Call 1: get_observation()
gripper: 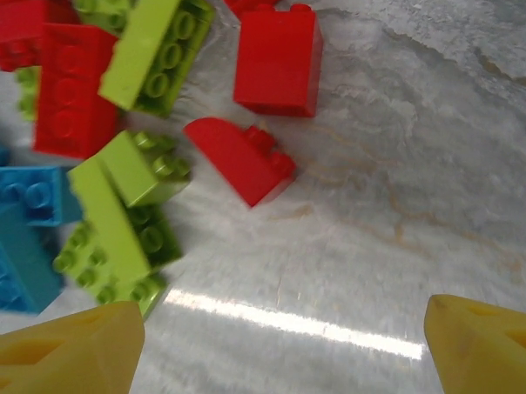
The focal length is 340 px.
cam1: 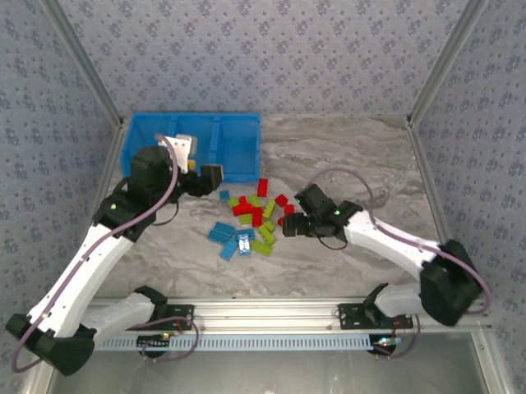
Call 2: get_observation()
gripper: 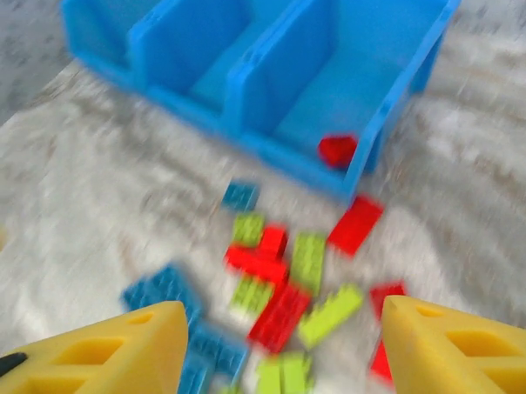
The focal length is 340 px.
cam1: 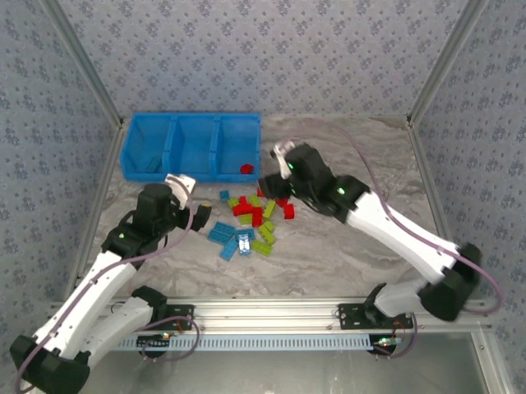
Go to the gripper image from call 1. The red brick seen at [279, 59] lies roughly 99 mm from the fingertips.
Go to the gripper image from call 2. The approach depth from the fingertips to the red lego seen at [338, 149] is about 297 mm.
